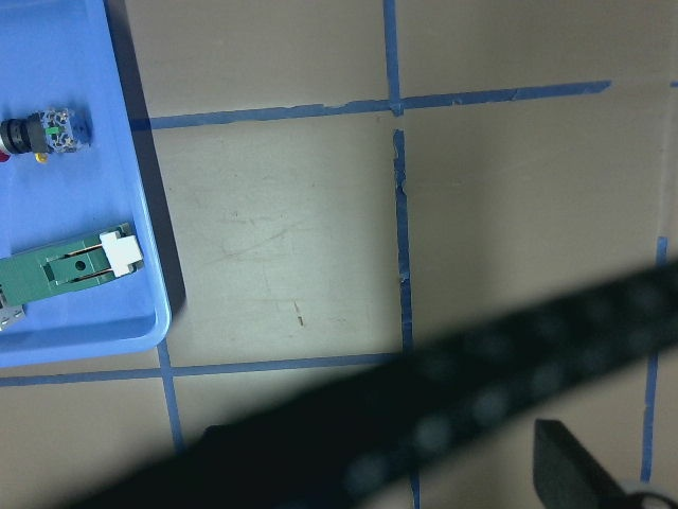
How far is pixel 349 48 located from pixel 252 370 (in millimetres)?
314

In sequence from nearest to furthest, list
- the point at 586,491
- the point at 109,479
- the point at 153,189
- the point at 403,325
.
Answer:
the point at 586,491 → the point at 153,189 → the point at 403,325 → the point at 109,479

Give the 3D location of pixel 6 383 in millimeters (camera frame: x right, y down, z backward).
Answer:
(-339, 128, -495)

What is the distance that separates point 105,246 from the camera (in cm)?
41.9

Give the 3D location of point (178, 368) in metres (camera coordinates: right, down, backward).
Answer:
(-0.163, 0.111, -0.489)

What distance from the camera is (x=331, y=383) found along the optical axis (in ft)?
1.611

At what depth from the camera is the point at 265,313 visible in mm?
474

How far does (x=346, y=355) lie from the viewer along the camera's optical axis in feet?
1.588

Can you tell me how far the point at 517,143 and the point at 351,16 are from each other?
180mm

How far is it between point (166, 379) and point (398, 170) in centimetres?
30.6

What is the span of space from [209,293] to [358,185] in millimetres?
175

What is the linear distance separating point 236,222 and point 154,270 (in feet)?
0.276

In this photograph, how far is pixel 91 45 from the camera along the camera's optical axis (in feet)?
1.369

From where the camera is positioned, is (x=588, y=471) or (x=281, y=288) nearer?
(x=588, y=471)

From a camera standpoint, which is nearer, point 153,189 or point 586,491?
point 586,491

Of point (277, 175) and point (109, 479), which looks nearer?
point (277, 175)

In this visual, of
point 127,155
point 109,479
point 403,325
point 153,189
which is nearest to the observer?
point 127,155

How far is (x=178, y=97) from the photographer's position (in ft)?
1.402

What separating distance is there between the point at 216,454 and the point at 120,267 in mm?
356

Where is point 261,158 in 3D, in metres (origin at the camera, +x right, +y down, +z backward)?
(-0.072, -0.088, -0.439)

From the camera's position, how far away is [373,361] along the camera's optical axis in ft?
1.591

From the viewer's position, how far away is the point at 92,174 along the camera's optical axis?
1.454 feet

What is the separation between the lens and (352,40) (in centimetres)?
41.5
